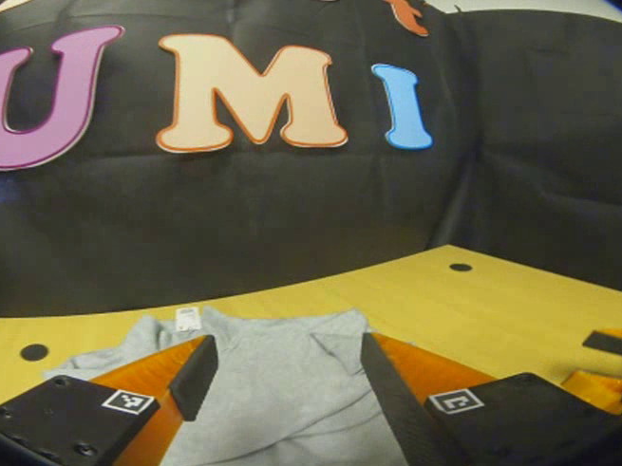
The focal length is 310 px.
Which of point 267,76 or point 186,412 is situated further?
point 267,76

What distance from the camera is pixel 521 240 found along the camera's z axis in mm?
728

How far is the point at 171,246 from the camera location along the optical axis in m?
0.472

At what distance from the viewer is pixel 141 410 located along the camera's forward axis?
2.33 inches

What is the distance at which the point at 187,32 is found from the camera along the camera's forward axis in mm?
379

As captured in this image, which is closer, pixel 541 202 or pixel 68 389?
pixel 68 389

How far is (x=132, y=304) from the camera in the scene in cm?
45.5

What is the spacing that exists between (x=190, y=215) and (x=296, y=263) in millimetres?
234

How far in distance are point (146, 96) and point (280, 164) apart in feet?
0.900

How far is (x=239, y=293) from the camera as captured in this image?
1.841 feet

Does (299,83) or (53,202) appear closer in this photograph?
(53,202)

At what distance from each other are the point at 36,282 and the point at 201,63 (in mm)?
508

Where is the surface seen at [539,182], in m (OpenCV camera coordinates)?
(0.697, -0.166, 0.716)

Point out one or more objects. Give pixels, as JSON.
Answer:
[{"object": "small white tag", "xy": [187, 318]}]

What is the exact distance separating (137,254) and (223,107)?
12.37 inches

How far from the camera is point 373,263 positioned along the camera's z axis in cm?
70.3

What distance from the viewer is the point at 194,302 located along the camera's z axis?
517 mm

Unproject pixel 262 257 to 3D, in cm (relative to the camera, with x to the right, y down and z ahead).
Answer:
(-9.1, 5.3, 56.4)
